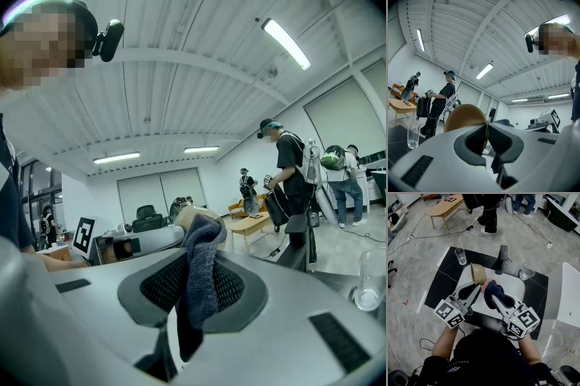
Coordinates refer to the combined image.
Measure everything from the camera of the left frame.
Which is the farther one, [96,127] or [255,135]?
[255,135]

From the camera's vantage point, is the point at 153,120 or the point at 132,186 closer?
the point at 153,120

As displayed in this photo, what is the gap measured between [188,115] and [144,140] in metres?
1.192

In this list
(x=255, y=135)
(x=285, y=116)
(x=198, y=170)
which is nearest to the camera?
(x=285, y=116)

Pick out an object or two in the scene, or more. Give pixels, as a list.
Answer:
- cloth (199, 276)

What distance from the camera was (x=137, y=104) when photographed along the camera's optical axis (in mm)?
1552

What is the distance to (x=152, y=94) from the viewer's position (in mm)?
1458

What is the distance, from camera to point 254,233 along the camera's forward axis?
227.9 centimetres

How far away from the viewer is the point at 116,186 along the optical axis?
377.8 cm

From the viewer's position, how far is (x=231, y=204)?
4.689 metres

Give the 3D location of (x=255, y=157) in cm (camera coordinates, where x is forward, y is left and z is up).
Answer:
(330.5, -200.6, 115.6)

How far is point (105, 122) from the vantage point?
1.633 metres

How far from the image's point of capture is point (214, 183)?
5.021 m

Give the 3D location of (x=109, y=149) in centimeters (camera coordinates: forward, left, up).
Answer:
(227.2, 199.1, 102.9)

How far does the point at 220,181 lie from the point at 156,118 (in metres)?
3.803

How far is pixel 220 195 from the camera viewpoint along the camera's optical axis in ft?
16.536

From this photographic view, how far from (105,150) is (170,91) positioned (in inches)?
78.27

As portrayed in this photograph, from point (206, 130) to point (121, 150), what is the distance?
2.446 m
